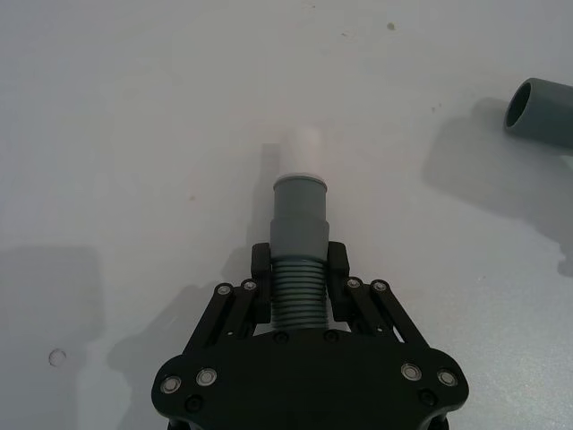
[INFO] the table @ (x=134, y=135) camera depth: 19 centimeters
[INFO] the point at (x=456, y=72) camera depth: 21 centimeters
[INFO] the point at (x=462, y=142) camera depth: 20 centimeters
[INFO] the point at (x=293, y=54) camera depth: 21 centimeters
[INFO] the point at (x=320, y=283) camera depth: 15 centimeters
[INFO] the point at (x=227, y=134) camera depth: 19 centimeters
